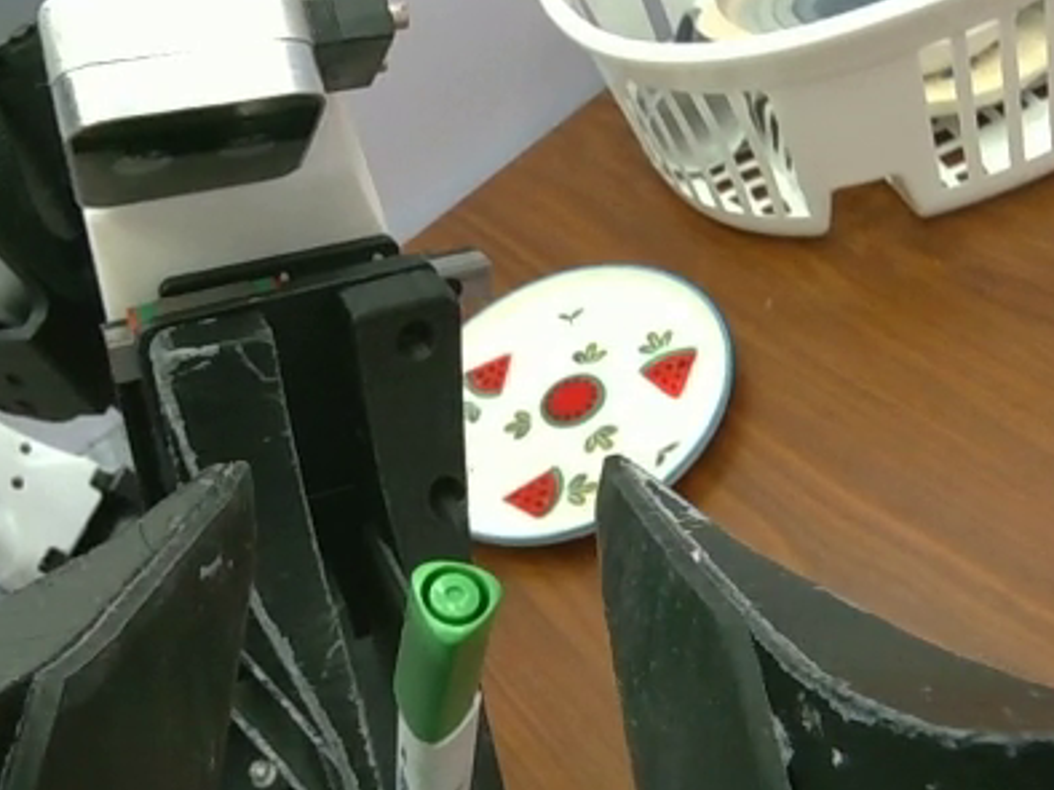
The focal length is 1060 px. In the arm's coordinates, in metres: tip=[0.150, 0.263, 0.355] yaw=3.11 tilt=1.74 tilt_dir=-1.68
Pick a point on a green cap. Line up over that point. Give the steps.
Green cap: pixel (453, 595)
Spot straight below the gripper: below the picture
Offset right in the picture ≈ 0.004 m
Offset up in the picture ≈ -0.018 m (as if seen from straight overhead; perspective puts the point's pixel above the landing spot)
Picture right, in the arm's axes = (cos(yaw), sin(yaw)) = (cos(3.11), sin(3.11)) = (-1.000, 0.032)
Picture up, in the arm's axes = (-sin(yaw), cos(yaw)) = (-0.032, -1.000)
Move = offset right * picture right + offset up * picture up = 0.004 * (-1.000, 0.032) + (-0.018) * (-0.032, -1.000) = (-0.003, 0.018) m
Target = tip + move = (0.150, 0.263) + (-0.003, 0.018) = (0.147, 0.281) m
Distance to move = sqrt((-0.003)^2 + 0.018^2) = 0.018 m
Lined up before moving (within 0.02 m)? 0.018 < 0.02, so yes
